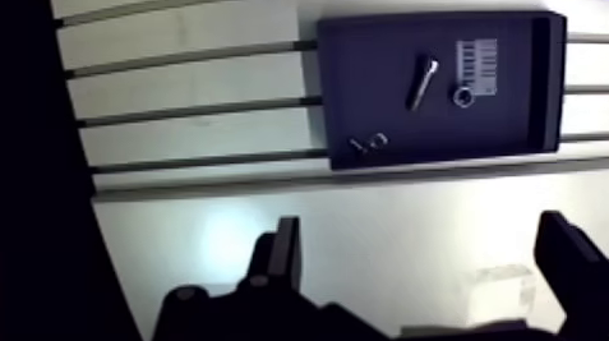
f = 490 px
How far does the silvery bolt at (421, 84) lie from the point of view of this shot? 0.399 m.
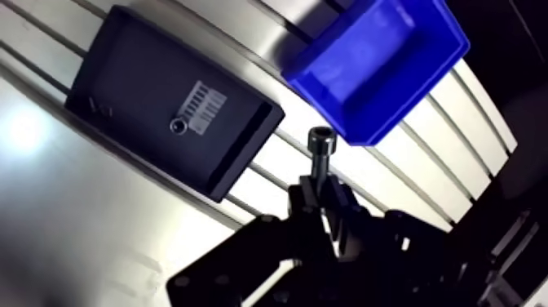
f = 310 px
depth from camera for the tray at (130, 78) 0.308 m.
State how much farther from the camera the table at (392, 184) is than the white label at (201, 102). 0.064 m.
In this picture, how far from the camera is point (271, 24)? 0.304 m.
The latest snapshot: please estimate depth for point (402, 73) 0.314 m.
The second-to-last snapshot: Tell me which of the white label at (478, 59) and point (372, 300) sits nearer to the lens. The white label at (478, 59).
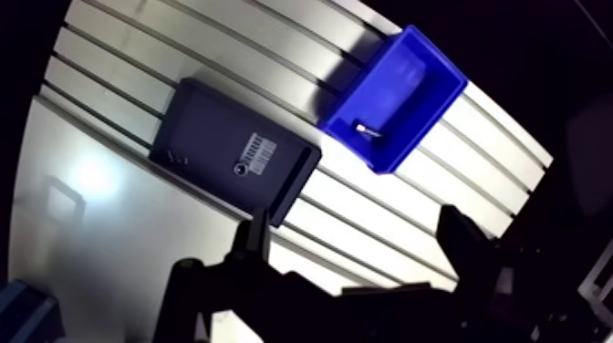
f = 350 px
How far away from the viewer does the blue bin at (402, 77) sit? 0.443 m.
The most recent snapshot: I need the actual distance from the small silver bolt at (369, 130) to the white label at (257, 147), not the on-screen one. 0.153 m.
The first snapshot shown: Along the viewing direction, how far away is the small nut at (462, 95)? 0.406 m.
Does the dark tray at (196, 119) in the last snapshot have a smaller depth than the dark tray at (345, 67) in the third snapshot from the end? No.
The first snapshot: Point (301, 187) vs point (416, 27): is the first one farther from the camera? Yes.
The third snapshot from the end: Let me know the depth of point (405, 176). 0.447 m.
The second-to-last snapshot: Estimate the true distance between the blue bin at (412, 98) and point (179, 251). 0.331 m.
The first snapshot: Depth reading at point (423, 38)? 0.389 m.
